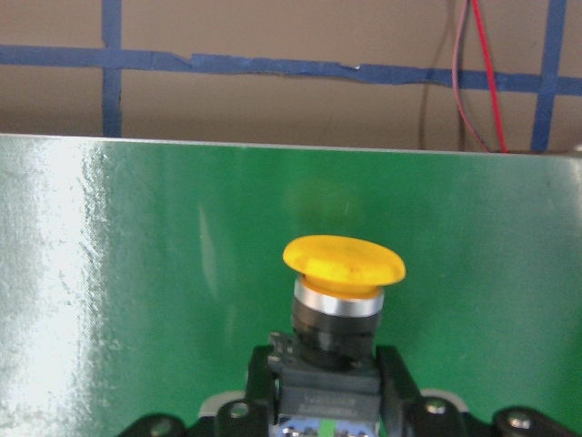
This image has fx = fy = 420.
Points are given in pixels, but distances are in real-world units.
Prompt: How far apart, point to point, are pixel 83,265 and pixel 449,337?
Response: 6.2 inches

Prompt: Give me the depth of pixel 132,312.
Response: 6.9 inches

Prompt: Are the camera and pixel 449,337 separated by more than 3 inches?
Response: Yes

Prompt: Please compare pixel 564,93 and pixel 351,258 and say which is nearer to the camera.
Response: Pixel 351,258

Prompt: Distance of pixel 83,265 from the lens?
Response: 6.7 inches

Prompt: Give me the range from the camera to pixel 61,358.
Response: 6.9 inches

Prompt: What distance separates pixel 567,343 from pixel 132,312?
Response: 7.4 inches

